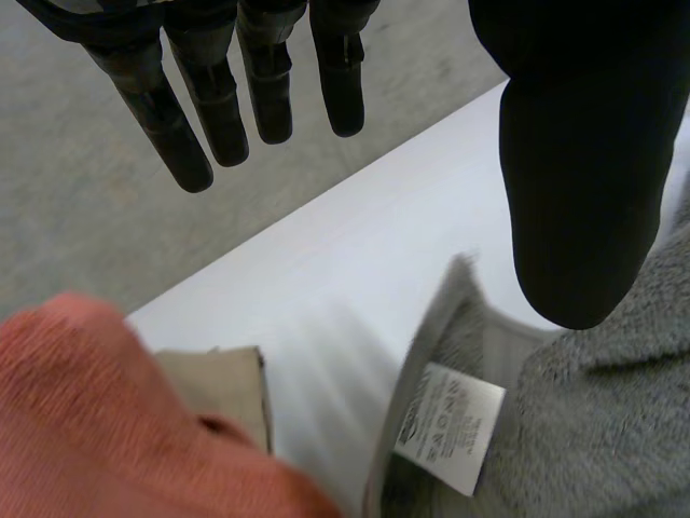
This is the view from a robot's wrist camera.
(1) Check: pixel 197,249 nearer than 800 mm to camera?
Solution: yep
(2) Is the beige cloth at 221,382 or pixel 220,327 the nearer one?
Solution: the beige cloth at 221,382
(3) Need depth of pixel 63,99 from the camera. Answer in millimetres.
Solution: 504 mm
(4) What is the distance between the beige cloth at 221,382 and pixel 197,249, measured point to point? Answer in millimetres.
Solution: 346 mm
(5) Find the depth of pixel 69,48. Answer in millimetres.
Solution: 490 mm
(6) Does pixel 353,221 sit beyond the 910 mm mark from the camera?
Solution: nope
